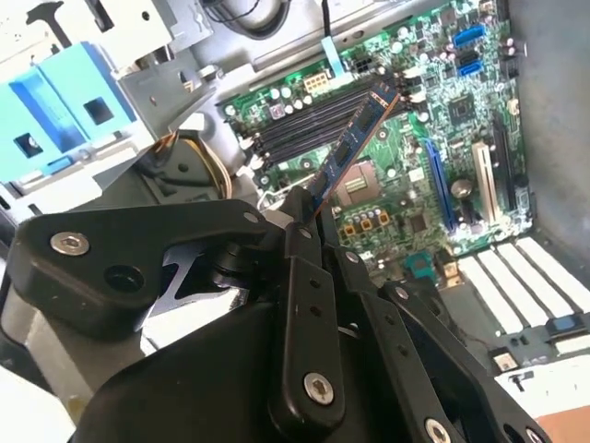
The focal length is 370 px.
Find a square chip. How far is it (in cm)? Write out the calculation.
Pixel: (462, 108)
Endpoints: (450, 115), (474, 105)
Apparent size = sqrt((474 - 450)^2 + (115 - 105)^2) = 26 px
True size ≈ 2.2 cm
Depth = focal length * true size / apparent size = 370 * 2.2 / 26 = 31.3 cm
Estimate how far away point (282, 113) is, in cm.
31.6
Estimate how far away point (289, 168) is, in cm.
34.9
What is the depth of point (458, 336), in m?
0.29
